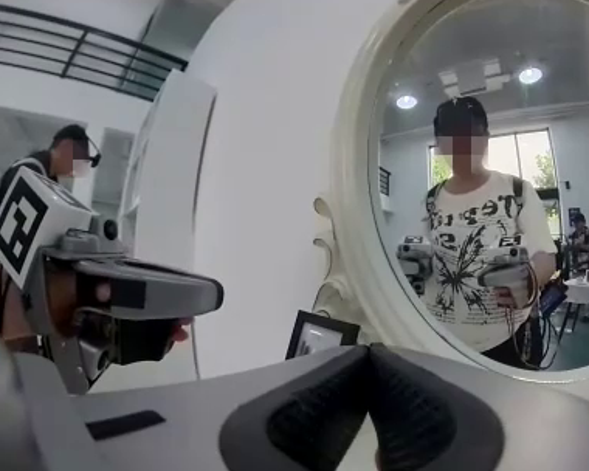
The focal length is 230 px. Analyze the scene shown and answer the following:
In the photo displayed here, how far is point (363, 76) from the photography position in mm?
310

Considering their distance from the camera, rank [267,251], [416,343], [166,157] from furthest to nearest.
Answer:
[166,157] > [267,251] > [416,343]

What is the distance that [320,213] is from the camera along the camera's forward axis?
1.201 feet

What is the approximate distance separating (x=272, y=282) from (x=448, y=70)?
1.810ft

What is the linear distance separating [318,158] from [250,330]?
19.29 inches

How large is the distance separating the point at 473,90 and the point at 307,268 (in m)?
0.419

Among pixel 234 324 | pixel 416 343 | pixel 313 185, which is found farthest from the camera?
pixel 234 324

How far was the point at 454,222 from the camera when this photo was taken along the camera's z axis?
0.249 m

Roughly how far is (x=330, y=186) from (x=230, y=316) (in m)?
0.602

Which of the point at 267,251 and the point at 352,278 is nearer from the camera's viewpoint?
the point at 352,278

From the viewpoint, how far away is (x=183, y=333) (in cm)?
20.3

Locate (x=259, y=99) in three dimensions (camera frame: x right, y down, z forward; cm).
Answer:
(-12.8, -42.3, 70.4)

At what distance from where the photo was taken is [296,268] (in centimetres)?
49.2

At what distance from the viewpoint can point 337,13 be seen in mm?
443

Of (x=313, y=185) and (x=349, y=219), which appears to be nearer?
(x=349, y=219)

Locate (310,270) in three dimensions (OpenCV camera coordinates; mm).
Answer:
(30, 67, 455)

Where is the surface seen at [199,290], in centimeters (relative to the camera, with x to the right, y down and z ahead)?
(-7.1, 4.0, 17.5)

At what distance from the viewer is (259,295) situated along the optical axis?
2.008ft

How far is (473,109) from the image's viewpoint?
0.235 metres

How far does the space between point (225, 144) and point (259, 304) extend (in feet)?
2.065

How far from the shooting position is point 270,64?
0.681 m

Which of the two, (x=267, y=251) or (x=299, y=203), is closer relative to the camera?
(x=299, y=203)

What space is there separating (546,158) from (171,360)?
144.7 centimetres
